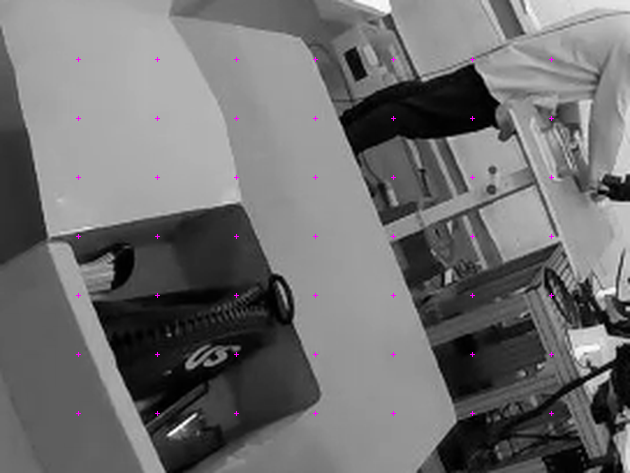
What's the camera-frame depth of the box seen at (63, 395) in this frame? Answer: Approx. 0.511 m
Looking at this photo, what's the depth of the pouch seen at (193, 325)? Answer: Approx. 0.565 m
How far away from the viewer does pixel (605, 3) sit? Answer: Approx. 3.999 m
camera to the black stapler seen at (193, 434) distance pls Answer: Approx. 0.659 m
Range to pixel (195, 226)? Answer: Approx. 0.730 m
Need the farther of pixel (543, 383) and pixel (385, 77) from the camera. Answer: Pixel (385, 77)
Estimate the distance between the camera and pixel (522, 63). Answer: Approx. 2.527 m
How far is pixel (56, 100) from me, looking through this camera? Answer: Approx. 0.529 m
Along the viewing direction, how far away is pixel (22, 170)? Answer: Approx. 0.618 m
